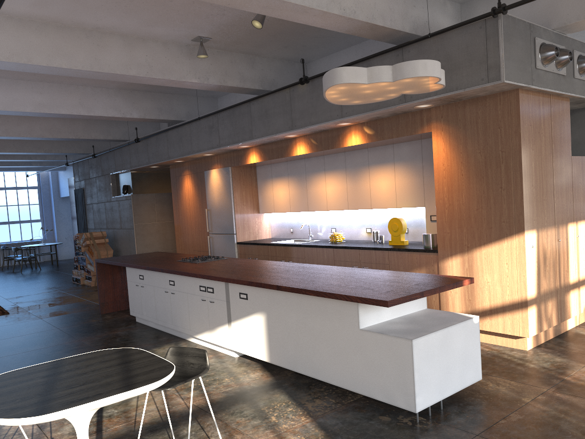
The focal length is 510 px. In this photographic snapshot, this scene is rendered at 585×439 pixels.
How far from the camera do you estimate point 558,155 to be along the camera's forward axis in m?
5.67

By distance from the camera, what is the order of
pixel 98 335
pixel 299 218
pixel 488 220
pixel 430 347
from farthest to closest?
pixel 299 218 → pixel 98 335 → pixel 488 220 → pixel 430 347

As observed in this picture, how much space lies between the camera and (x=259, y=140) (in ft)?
26.1

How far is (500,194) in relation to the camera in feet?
17.5

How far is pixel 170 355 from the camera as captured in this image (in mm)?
3334

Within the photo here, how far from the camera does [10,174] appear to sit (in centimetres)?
1958

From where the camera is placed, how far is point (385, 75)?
4124 millimetres

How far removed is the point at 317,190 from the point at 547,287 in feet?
13.1

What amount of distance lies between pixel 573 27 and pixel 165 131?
23.9 feet

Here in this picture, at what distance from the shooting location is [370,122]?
6645 millimetres

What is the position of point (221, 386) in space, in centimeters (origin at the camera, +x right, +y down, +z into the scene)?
(-89, 150, 489)

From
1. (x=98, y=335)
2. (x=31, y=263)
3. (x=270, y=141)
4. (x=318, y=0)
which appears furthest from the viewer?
(x=31, y=263)

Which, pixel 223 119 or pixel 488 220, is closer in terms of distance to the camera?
pixel 488 220

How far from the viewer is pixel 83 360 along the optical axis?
9.00 feet

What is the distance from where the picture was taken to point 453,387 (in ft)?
13.3

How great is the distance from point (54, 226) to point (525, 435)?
20.6 meters

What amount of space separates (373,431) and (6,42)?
5513 mm

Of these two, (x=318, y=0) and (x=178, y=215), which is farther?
(x=178, y=215)

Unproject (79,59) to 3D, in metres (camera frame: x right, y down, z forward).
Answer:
(-2.80, -2.04, 6.04)

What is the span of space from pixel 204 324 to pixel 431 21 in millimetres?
4423

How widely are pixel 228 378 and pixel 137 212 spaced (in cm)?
781

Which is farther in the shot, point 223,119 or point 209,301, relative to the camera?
point 223,119

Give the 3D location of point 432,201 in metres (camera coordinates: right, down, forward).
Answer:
(1.56, -0.38, 6.67)
